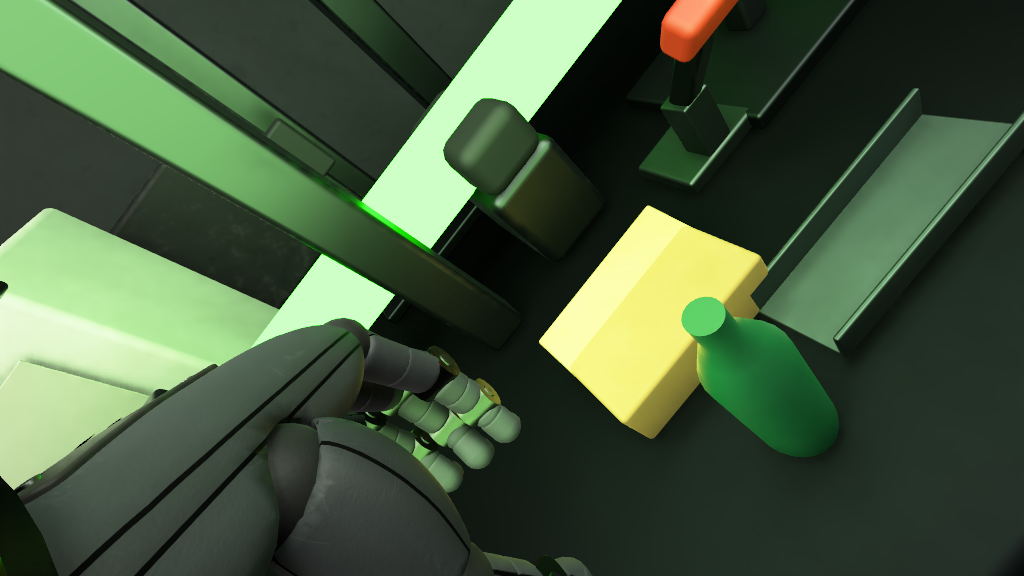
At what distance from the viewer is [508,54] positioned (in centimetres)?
50.5

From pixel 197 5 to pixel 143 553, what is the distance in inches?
78.93

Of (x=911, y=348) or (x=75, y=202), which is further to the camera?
(x=75, y=202)

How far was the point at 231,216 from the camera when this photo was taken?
109.8cm

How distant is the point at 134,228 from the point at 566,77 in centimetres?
99.2

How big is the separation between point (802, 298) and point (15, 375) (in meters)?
0.993

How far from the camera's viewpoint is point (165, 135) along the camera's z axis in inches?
13.67

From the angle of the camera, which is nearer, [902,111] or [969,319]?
[969,319]

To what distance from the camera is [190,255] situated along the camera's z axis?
1092 millimetres

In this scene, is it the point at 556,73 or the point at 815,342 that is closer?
the point at 815,342

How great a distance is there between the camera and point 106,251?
859 millimetres

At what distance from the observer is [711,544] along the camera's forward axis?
1.153 ft

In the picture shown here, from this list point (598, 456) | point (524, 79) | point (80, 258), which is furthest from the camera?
point (80, 258)

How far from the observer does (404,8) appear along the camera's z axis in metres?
1.782

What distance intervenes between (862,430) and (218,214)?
1.243m

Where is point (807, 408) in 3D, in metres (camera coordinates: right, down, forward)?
(0.178, 0.072, 0.275)

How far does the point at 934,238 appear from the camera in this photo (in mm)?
332

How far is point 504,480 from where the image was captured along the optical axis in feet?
1.657

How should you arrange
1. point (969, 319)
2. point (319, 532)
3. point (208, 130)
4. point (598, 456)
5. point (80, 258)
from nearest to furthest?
point (319, 532)
point (969, 319)
point (208, 130)
point (598, 456)
point (80, 258)

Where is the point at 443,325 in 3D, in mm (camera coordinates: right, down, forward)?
(-108, 59, 720)

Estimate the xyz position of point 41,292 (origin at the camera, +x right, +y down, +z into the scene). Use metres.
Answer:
(-0.684, 0.007, 0.664)

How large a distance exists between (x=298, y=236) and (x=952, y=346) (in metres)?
0.520

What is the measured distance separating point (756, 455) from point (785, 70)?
401 millimetres
